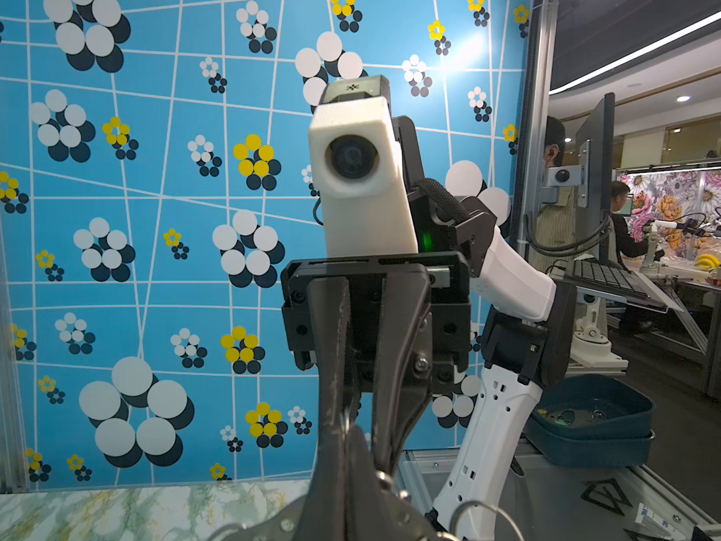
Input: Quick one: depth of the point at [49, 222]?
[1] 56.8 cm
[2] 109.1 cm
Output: 1
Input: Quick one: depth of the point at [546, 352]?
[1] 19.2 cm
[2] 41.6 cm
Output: 2
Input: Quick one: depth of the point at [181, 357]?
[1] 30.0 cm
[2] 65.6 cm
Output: 2
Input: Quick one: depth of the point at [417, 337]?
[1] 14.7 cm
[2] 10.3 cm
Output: 1
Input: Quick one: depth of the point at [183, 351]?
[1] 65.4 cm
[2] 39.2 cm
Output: 1
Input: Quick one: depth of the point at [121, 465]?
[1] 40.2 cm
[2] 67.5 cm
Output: 2
